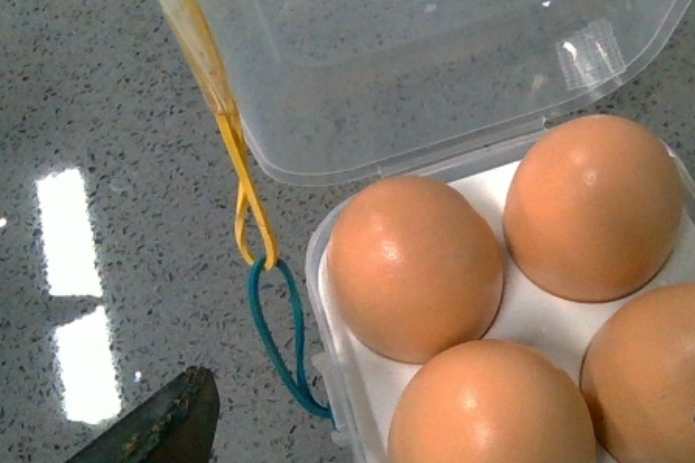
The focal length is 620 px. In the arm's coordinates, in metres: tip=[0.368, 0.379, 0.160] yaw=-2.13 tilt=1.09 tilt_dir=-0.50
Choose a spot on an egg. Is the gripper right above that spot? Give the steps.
Egg: pixel (492, 452)
Spot straight below the gripper: (446, 420)
Error right in the image ≈ 0.009 m
Error up in the image ≈ -0.006 m
Image right, in the arm's axes = (cos(yaw), sin(yaw)) = (cos(-2.13), sin(-2.13)) = (-0.531, -0.848)
Image up, in the arm's axes = (-sin(yaw), cos(yaw)) = (0.848, -0.531)
Move = error right × image right + error up × image up = 0.009 × (-0.531, -0.848) + (-0.006) × (0.848, -0.531) = (-0.010, -0.004) m
New position = tip + move = (0.368, 0.379) + (-0.010, -0.004) = (0.358, 0.375) m
Length of the move = √((-0.010)² + (-0.004)²) = 0.011 m
Lined up (within 0.02 m)? 0.011 < 0.02, so yes
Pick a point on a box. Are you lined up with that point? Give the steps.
Box: pixel (544, 319)
Spot straight below the gripper: (446, 420)
Error right in the image ≈ 0.024 m
Error up in the image ≈ 0.031 m
Image right, in the arm's axes = (cos(yaw), sin(yaw)) = (cos(-2.13), sin(-2.13)) = (-0.531, -0.848)
Image up, in the arm's axes = (-sin(yaw), cos(yaw)) = (0.848, -0.531)
Move = error right × image right + error up × image up = 0.024 × (-0.531, -0.848) + 0.031 × (0.848, -0.531) = (0.014, -0.037) m
New position = tip + move = (0.368, 0.379) + (0.014, -0.037) = (0.382, 0.342) m
Length of the move = √(0.014² + (-0.037)²) = 0.040 m
Lined up (within 0.02 m)? 0.040 ≥ 0.02, so no
